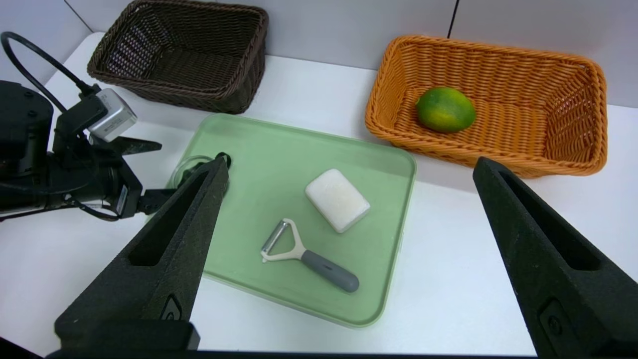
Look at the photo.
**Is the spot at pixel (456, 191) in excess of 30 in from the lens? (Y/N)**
N.

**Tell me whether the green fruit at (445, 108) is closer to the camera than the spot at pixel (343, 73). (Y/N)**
Y.

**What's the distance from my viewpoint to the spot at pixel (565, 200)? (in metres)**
About 0.454 m.

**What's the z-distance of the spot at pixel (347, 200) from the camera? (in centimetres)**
Its depth is about 46.1 cm.

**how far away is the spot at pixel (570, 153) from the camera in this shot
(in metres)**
That's 0.420 m.

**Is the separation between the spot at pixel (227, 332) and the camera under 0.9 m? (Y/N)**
Y.

